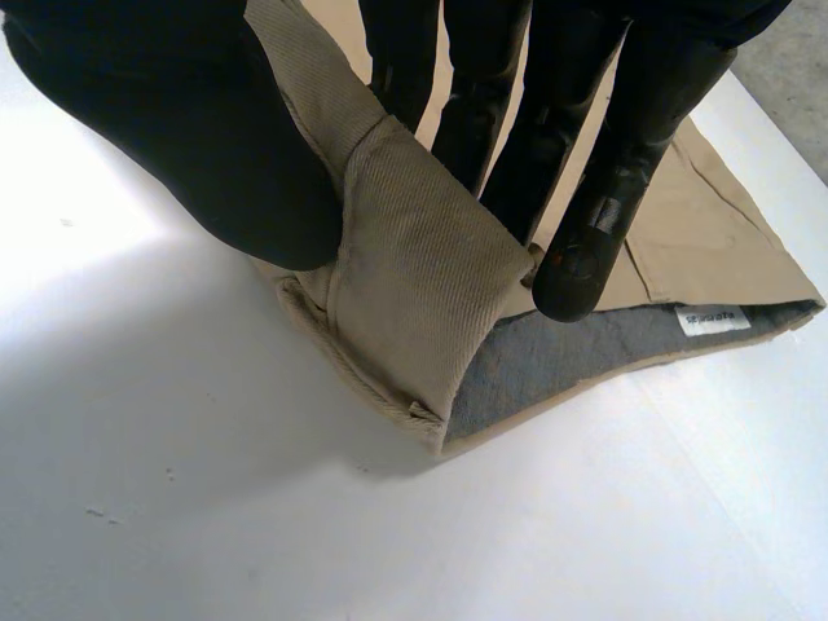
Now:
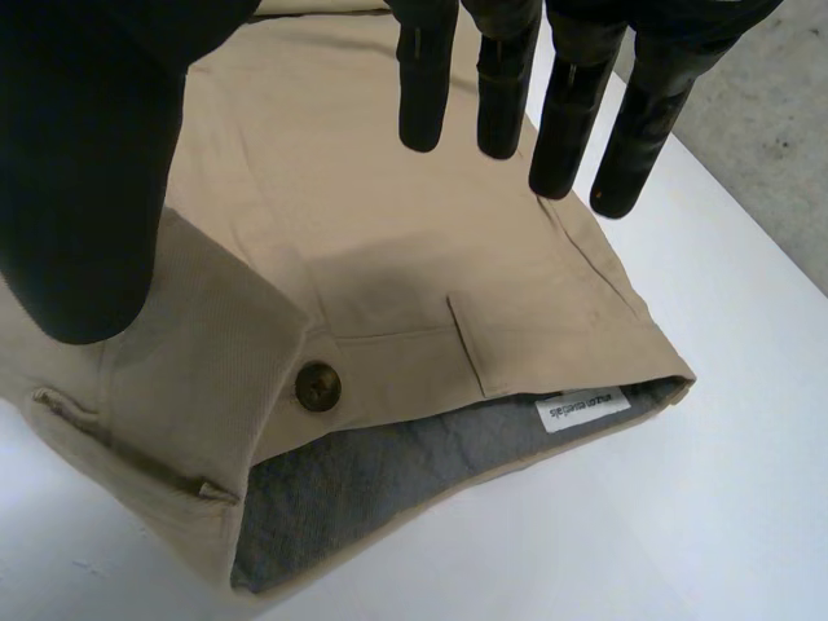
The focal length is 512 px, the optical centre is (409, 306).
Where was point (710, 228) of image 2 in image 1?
[755, 155]
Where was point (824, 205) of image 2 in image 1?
out of view
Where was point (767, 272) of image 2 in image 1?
[811, 204]
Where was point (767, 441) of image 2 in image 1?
out of view
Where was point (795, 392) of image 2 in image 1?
out of view
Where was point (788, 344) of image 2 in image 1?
out of view
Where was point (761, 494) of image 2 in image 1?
out of view
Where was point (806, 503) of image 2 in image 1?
out of view
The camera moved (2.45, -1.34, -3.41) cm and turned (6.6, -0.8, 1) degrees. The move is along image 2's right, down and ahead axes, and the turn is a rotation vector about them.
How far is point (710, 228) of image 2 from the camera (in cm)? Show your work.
In image 1: (755, 155)
Lens distortion: small
Corrected for the turn = (755, 155) rotated by (-6.6, 0.8, -1) degrees = (754, 210)
Disparity in x = 754 - 710 = 44 px
Pixels from centre = 754 - 409 = 345 px
Depth = (focal length × move right - pixels from centre × move ahead) / disparity = (512 × 2.45 - 345 × (-3.41)) / 44 = (1254.4 - (-1176.45)) / 44 = 2430.85 / 44 = 55.2 cm
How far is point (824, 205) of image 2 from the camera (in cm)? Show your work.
In image 1: out of view, so can't triangulate
Depth by eye ≈ 58.6 cm
